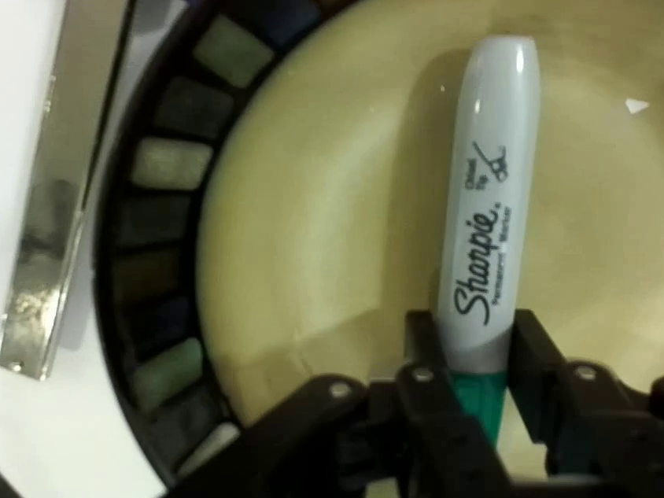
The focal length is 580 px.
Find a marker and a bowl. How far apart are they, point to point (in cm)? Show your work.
Marker: at (488, 205), depth ≈ 14.1 cm
Bowl: at (602, 235), depth ≈ 16.4 cm
Gap in the image plane ≈ 3.8 cm
Depth gap = 16.4 − 14.1 = 2.3 cm
Straight-line distance = √(gap in the image plane² + depth gap²) = √(3.8² + 2.3²) = 4.4 cm
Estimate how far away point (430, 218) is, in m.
0.159
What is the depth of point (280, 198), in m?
0.149
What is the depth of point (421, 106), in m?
0.147
